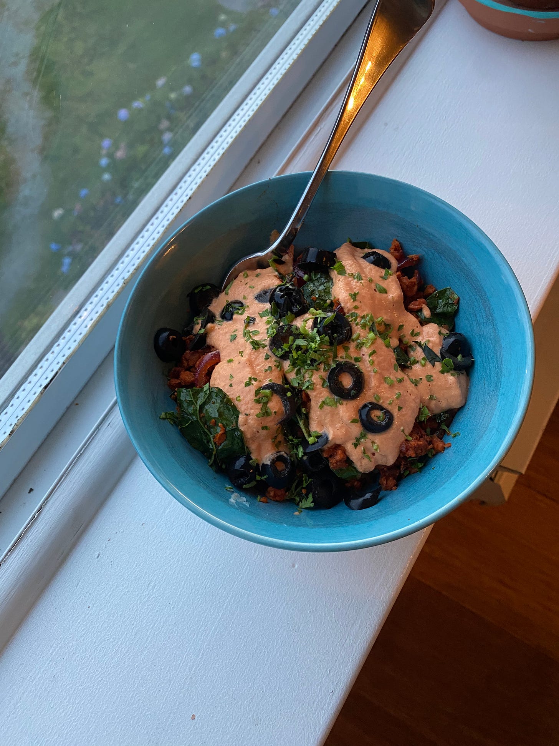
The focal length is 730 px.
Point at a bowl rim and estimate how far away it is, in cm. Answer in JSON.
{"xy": [388, 534], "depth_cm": 28.2}
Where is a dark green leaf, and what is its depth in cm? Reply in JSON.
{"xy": [203, 420], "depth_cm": 31.9}
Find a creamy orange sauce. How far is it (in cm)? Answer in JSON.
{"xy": [369, 359], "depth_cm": 31.3}
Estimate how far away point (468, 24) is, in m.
0.43
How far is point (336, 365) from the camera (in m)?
0.31
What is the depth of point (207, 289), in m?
0.34
